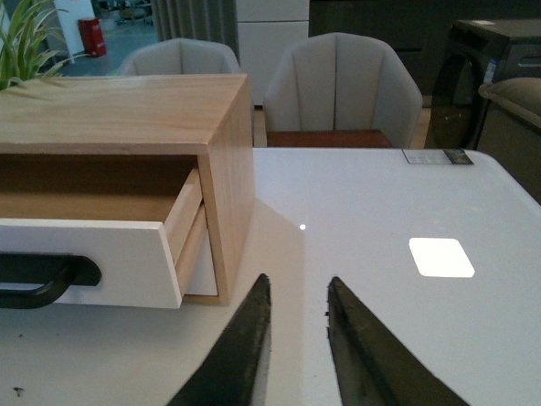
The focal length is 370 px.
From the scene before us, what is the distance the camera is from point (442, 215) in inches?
24.40

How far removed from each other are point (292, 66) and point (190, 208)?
3.217ft

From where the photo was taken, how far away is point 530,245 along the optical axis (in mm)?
550

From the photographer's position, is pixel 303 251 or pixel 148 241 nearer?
pixel 148 241

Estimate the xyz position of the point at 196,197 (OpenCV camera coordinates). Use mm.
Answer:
(-69, -5, 336)

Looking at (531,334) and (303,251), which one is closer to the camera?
(531,334)

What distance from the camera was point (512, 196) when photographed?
67.1cm

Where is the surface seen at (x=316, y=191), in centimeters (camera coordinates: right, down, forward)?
(8.7, -2.1, 68.6)

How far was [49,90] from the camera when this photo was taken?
51.2 centimetres

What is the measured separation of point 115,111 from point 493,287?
0.526 meters

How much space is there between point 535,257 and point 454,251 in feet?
0.368

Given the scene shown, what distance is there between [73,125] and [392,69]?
1020mm

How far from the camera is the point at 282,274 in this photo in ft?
1.643

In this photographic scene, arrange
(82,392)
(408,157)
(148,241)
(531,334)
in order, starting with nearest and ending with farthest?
(148,241) → (82,392) → (531,334) → (408,157)

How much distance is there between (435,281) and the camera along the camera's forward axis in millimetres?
490

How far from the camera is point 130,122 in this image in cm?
38.3

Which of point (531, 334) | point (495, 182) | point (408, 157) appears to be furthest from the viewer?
point (408, 157)

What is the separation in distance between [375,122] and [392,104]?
3.28 inches

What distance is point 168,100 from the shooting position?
17.60 inches

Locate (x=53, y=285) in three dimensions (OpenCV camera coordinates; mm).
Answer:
(-148, 57, 245)

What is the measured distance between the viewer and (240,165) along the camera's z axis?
1.637 feet

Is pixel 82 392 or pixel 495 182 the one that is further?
pixel 495 182

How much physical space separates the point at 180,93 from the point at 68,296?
29.4cm
